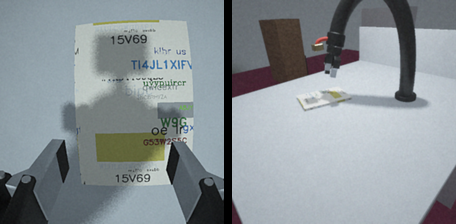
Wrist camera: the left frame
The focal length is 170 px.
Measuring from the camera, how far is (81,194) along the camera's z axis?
0.728 feet

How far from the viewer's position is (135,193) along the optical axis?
8.33 inches

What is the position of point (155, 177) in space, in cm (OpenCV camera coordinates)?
(5.5, 8.4, 19.5)

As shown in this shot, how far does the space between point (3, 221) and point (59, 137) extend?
0.183 meters

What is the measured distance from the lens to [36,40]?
0.710 ft

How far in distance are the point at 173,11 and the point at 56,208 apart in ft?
1.127

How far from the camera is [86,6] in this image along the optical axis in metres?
0.204

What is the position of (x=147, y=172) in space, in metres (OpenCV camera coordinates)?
(0.044, 0.076, 0.196)

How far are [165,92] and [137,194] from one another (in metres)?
0.143

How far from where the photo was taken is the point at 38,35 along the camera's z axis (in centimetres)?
21.5

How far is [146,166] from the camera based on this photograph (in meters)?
0.196

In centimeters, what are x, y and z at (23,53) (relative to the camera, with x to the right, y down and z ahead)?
(-13.7, -8.9, 22.0)

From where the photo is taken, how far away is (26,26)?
8.56 inches

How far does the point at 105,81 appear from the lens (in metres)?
0.196

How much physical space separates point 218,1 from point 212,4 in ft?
0.052

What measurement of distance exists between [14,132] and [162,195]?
0.793ft

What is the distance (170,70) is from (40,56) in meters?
0.177

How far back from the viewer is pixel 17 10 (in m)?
0.219
